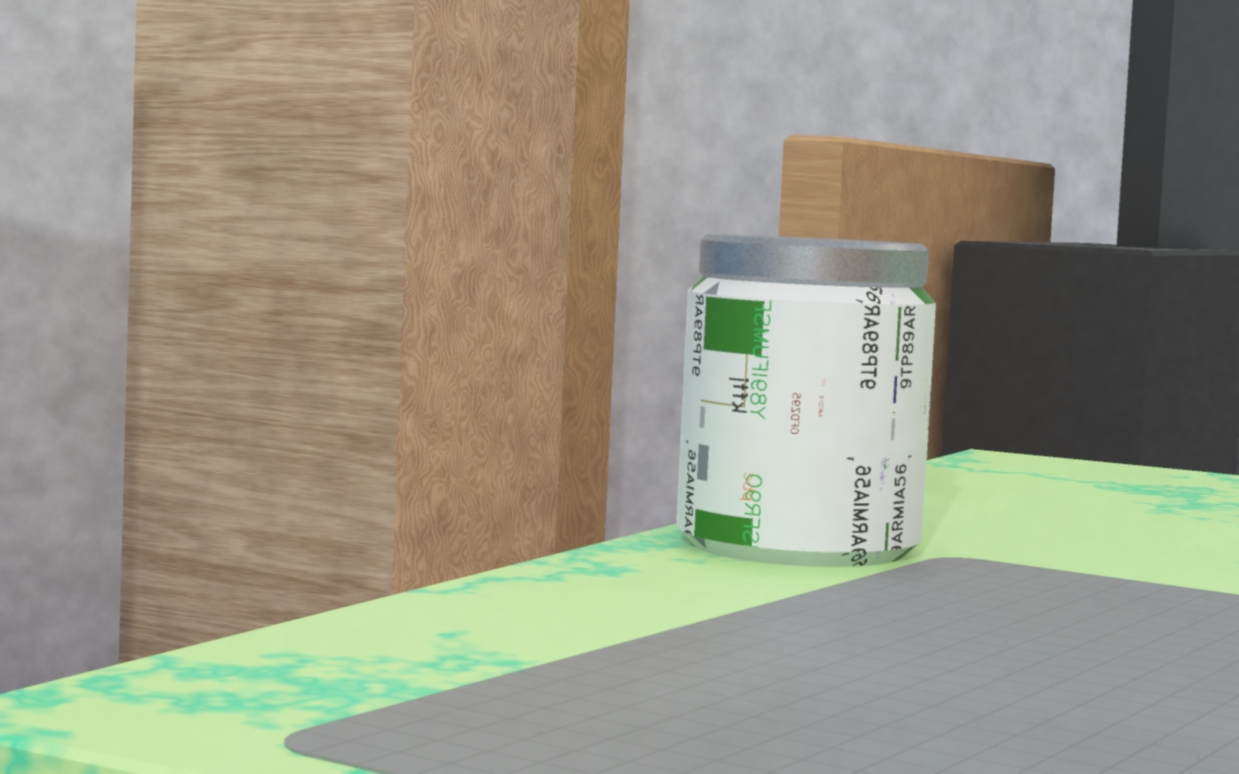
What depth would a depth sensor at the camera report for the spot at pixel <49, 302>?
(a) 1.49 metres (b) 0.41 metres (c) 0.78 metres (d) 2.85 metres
(d)
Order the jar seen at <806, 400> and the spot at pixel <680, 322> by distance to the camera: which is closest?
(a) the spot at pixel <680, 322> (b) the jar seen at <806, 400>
(b)
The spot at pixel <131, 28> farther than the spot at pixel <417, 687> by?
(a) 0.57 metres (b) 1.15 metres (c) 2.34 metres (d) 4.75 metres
(c)
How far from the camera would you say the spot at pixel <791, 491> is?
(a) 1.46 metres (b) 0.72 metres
(b)
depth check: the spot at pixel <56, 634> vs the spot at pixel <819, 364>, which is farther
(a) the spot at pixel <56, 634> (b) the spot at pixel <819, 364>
(a)
